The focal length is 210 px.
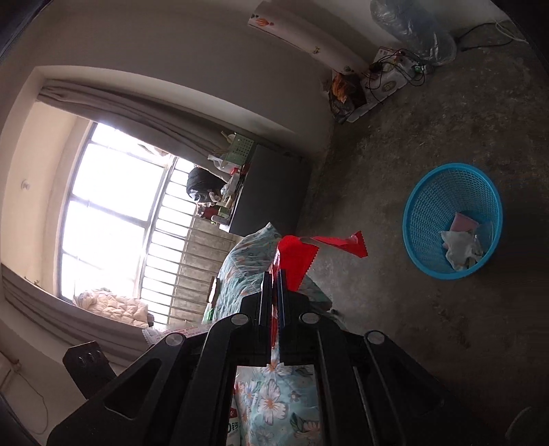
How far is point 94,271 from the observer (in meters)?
2.057

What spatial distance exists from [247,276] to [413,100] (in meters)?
1.010

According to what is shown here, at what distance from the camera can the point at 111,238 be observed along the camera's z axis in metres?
2.167

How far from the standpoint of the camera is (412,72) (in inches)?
24.98

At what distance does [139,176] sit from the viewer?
2.235 metres

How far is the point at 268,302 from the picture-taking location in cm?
9.6

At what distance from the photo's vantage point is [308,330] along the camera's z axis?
0.075 metres

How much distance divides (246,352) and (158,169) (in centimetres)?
277.4

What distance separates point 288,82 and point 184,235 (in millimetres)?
2026

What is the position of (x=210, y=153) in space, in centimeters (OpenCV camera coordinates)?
(-40.4, -47.6, 127.9)

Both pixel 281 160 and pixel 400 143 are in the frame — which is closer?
pixel 400 143

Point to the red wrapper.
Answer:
(302,261)

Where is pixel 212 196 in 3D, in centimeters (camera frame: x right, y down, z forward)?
(-46.4, -24.1, 159.1)

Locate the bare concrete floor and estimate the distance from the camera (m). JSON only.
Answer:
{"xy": [395, 326], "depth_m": 0.555}

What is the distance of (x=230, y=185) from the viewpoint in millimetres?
1302

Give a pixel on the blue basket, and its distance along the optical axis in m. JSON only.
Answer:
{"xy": [422, 192], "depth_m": 0.417}

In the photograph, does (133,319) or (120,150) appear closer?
(133,319)

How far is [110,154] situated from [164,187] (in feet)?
3.197

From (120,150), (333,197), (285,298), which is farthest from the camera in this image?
(120,150)

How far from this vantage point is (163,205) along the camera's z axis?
7.442 feet
